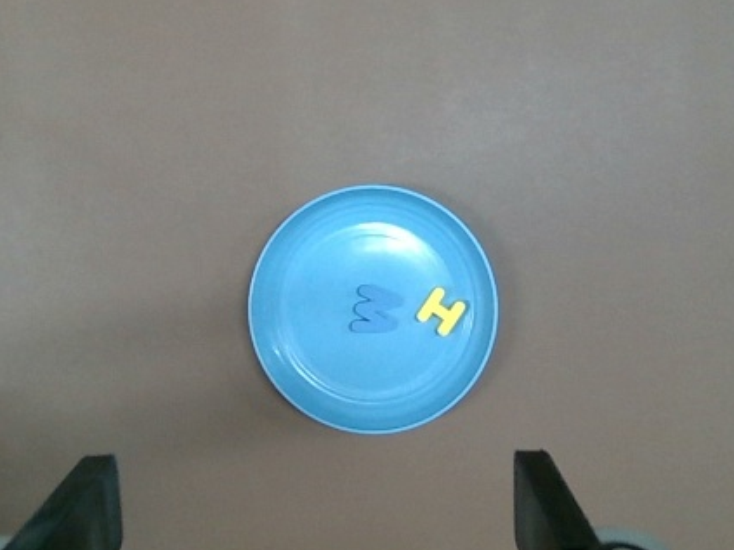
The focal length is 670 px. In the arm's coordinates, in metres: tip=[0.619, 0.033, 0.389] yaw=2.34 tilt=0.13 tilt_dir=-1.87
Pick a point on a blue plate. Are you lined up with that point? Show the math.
Blue plate: at (372, 302)
Going straight down, the gripper lands at: (375, 290)
Gap right in the picture ~ -0.003 m
Gap up in the picture ~ -0.010 m
Picture right, in the arm's axes = (cos(yaw), sin(yaw)) = (cos(2.34), sin(2.34)) = (-0.696, 0.718)
Picture up, in the arm's axes = (-sin(yaw), cos(yaw)) = (-0.718, -0.696)
Move = gap right * picture right + gap up * picture up = -0.003 * (-0.696, 0.718) + (-0.010) * (-0.718, -0.696) = (0.009, 0.005) m
Target = tip + move = (0.619, 0.033) + (0.009, 0.005) = (0.628, 0.038) m
Distance to move = sqrt(0.009**2 + 0.005**2) = 0.010 m
Lined up (within 0.02 m)? 0.010 < 0.02, so yes
